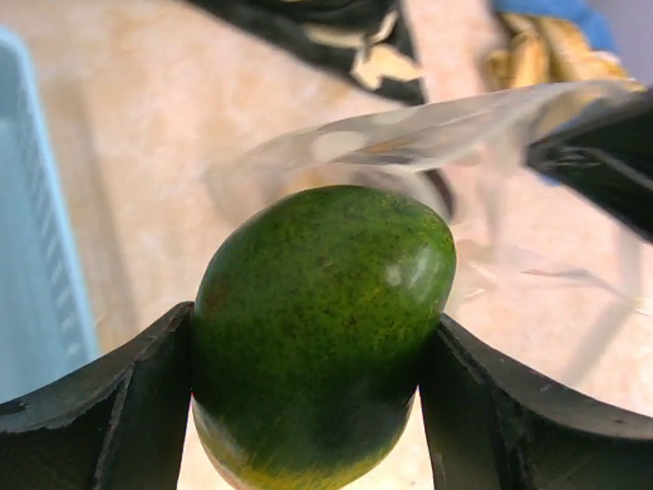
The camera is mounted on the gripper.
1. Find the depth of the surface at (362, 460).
Somewhere near 12 cm.
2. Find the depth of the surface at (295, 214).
Somewhere near 11 cm.
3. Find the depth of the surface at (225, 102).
Somewhere near 41 cm.
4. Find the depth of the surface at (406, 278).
Somewhere near 11 cm.
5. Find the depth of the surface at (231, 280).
Somewhere near 11 cm.
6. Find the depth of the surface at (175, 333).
Somewhere near 12 cm.
